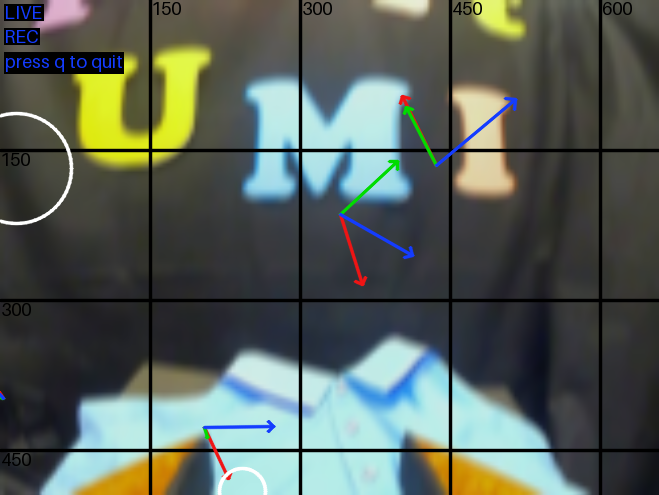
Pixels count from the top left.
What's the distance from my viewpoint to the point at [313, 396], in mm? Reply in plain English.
The photo places the point at [313, 396] at a depth of 281 mm.

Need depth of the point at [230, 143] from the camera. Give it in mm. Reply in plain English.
The estimated depth of the point at [230, 143] from the camera is 798 mm.

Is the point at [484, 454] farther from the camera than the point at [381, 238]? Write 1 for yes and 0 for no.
0

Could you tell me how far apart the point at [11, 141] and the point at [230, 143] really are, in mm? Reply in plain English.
The point at [11, 141] and the point at [230, 143] are 550 mm apart.

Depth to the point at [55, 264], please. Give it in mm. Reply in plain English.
In this image, the depth of the point at [55, 264] is roughly 744 mm.

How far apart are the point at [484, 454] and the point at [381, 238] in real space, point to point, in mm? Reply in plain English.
The real-world distance between the point at [484, 454] and the point at [381, 238] is approximately 642 mm.

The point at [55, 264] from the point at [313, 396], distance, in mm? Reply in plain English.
The point at [313, 396] lies at a distance from the point at [55, 264] of about 783 mm.

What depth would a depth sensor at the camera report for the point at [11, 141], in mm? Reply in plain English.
The z-distance from the camera to the point at [11, 141] is 659 mm.

